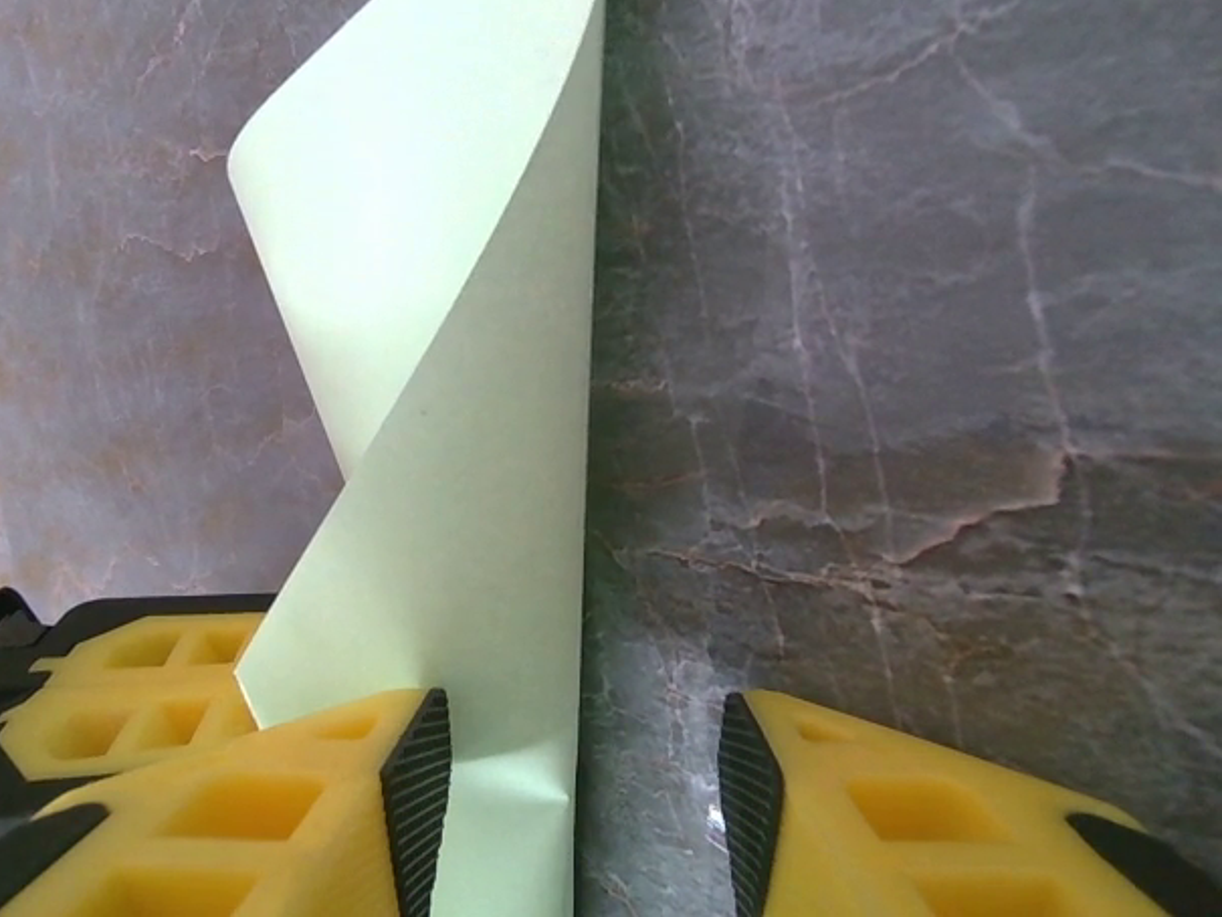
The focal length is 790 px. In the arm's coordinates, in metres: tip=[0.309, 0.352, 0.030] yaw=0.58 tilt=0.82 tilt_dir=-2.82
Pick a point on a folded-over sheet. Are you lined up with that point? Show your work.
Folded-over sheet: at (459, 451)
Where the gripper would land, going straight down: (661, 677)
Offset right in the picture ≈ -0.013 m
Offset up in the picture ≈ 0.033 m
Picture right, in the arm's axes = (cos(yaw), sin(yaw)) = (cos(0.58), sin(0.58)) = (0.836, 0.548)
Picture up, in the arm's axes = (-sin(yaw), cos(yaw)) = (-0.548, 0.836)
Move = offset right · picture right + offset up · picture up = -0.013 · (0.836, 0.548) + 0.033 · (-0.548, 0.836) = (-0.029, 0.020) m
Target = tip + move = (0.309, 0.352) + (-0.029, 0.020) = (0.280, 0.372) m
Length of the move = √((-0.029)² + 0.020²) = 0.035 m
Lined up (within 0.02 m)? 0.035 ≥ 0.02, so no
